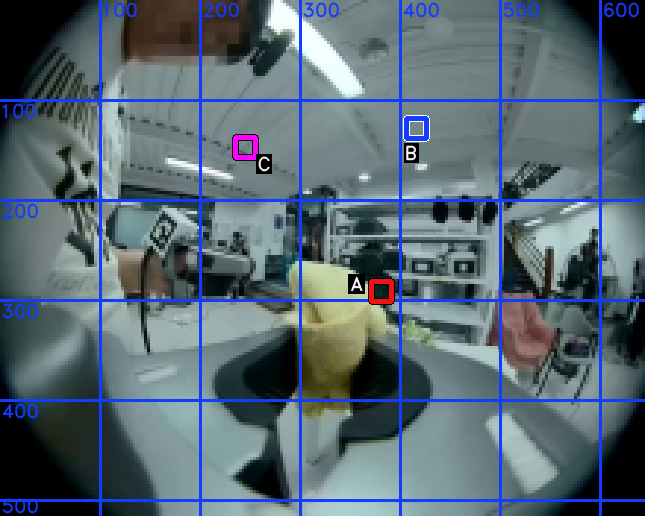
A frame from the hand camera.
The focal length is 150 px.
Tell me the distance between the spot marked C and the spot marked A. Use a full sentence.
The straight-line distance between the spot marked C and the spot marked A is 2.96 m.
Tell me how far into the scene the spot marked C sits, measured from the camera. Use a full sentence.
The camera sees the spot marked C at a depth of 2.07 m.
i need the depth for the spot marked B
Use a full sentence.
The distance between the lens and the spot marked B is 1.51 m.
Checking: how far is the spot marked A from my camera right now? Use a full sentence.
From the lens, the spot marked A is about 1.45 m away.
